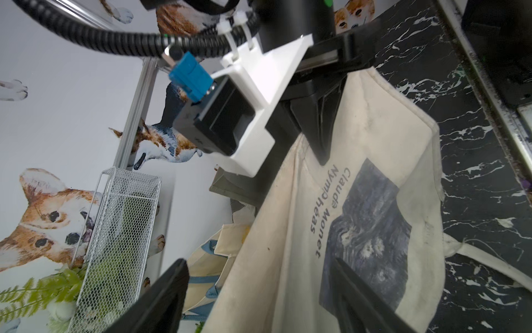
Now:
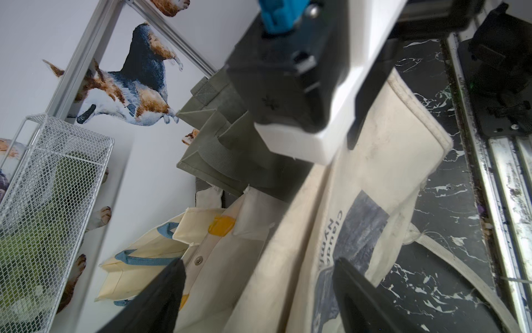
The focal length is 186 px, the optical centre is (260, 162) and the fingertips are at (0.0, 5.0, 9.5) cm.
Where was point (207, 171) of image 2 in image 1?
[235, 190]
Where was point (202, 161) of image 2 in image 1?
[229, 182]
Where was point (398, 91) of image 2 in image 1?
[380, 83]
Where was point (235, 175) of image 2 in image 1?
[257, 190]
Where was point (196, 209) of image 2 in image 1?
[230, 225]
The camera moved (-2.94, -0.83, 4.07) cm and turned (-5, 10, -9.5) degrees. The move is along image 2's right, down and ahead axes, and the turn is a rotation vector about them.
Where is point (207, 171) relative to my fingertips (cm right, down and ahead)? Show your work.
In image 1: (235, 190)
Lens distortion: small
Corrected for the turn = (235, 190) rotated by (5, -10, 9.5) degrees = (198, 167)
Disparity in x = 198 - 207 = -9 px, too small to triangulate
Depth by eye ≈ 30.7 cm
Right of the camera = (x - centre x) × depth / focal length = (207 - 260) × 30.7 / 186 = -8.7 cm
Down from the camera = (y - centre y) × depth / focal length = (171 - 162) × 30.7 / 186 = 1.5 cm
Offset = (right, down, depth) - fingertips = (-8.7, 1.5, 30.7) - (0.0, 5.0, 9.5) = (-8.7, -3.5, 21.2) cm
Would the fingertips close on that exact spot? no
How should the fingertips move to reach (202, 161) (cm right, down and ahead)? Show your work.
In image 1: (229, 182)
Lens distortion: small
Corrected for the turn = (229, 182) rotated by (5, -10, 9.5) degrees = (193, 158)
Disparity in x = 193 - 202 = -9 px, too small to triangulate
Depth by eye ≈ 29.4 cm
Right of the camera = (x - centre x) × depth / focal length = (202 - 260) × 29.4 / 186 = -9.2 cm
Down from the camera = (y - centre y) × depth / focal length = (161 - 162) × 29.4 / 186 = -0.2 cm
Offset = (right, down, depth) - fingertips = (-9.2, -0.2, 29.4) - (0.0, 5.0, 9.5) = (-9.2, -5.2, 19.9) cm
Would the fingertips close on that exact spot? no
